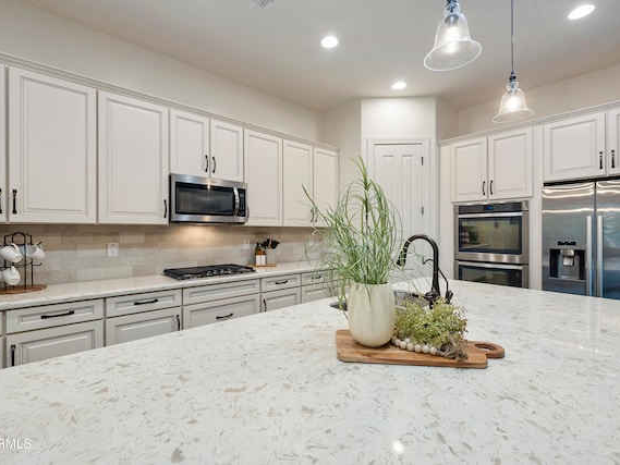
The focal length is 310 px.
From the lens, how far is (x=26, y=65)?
1900mm

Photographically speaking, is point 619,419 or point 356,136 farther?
point 356,136

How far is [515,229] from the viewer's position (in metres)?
3.13

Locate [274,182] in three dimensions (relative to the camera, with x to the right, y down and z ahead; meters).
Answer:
(-0.39, -0.53, 3.32)

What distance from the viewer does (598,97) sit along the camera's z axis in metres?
3.14

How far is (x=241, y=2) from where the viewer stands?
7.18 ft

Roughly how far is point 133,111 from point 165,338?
2.02 meters

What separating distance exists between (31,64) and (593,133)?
427 cm

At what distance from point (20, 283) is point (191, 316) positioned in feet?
3.78

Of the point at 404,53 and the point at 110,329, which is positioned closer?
the point at 110,329

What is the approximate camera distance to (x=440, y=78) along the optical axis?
10.8 ft

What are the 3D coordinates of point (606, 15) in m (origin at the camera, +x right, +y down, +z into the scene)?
(2.18, -1.60, 2.36)

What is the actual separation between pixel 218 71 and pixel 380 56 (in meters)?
1.61

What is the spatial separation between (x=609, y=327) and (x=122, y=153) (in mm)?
2958

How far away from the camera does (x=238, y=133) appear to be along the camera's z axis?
3.01 meters

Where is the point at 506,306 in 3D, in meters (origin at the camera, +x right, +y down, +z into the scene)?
(0.97, 0.37, 1.57)

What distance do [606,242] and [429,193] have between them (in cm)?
158

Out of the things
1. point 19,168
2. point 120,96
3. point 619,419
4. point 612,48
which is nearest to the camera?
point 619,419

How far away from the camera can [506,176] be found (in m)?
3.21

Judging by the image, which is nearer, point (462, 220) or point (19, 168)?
point (19, 168)

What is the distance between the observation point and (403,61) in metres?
3.00

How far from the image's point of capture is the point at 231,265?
312 cm

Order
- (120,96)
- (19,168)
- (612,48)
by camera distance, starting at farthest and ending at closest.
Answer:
(612,48)
(120,96)
(19,168)
